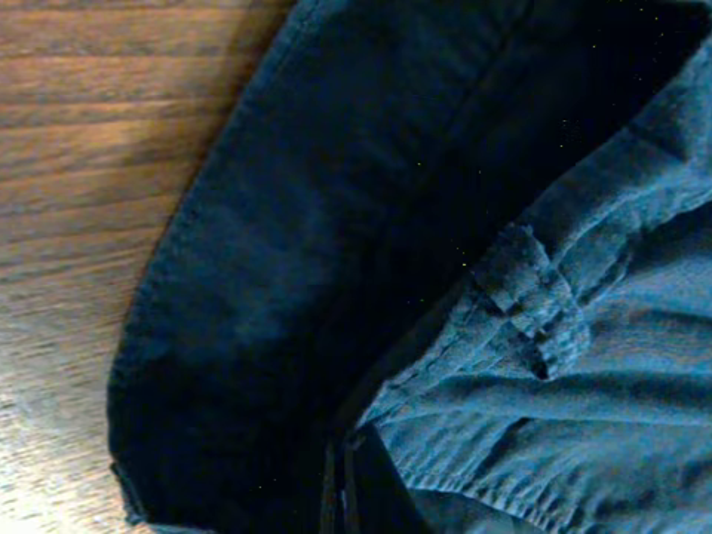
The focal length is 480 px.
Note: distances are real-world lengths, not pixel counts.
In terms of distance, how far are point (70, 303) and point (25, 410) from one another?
26mm

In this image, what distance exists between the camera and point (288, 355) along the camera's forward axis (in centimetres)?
11.4

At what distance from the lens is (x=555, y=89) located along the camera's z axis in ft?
0.38

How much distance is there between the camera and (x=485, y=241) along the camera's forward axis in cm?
12.2

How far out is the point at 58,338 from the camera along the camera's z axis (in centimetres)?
9.3

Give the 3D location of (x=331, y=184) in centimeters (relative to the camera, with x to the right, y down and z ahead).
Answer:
(-0.5, -1.8, 10.4)

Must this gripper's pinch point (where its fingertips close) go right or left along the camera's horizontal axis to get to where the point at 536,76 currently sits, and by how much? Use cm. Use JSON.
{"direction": "right", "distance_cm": 4.5}

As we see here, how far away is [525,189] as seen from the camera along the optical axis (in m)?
0.12

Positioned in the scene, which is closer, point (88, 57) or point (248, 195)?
point (88, 57)

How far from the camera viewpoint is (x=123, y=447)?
0.345 feet

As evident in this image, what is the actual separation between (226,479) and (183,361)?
0.102 ft

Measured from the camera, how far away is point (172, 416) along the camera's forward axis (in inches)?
4.28

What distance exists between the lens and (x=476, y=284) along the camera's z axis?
0.12 metres

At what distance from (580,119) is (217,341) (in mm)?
104

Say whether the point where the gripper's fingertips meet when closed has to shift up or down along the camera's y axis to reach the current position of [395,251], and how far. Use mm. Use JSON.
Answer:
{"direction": "up", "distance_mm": 38}

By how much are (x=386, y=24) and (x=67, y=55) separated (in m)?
0.06

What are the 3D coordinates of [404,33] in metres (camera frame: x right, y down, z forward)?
(0.010, -0.047, 0.096)

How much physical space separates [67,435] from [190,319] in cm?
3.8

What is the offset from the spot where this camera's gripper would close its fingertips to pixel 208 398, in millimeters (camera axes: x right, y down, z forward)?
(-31, -4, 15)

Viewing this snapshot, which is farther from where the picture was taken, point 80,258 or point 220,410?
point 220,410

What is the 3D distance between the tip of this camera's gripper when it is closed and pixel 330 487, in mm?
28

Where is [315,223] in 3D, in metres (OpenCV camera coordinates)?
(-0.009, -0.010, 0.106)

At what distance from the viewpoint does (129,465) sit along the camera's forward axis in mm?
105
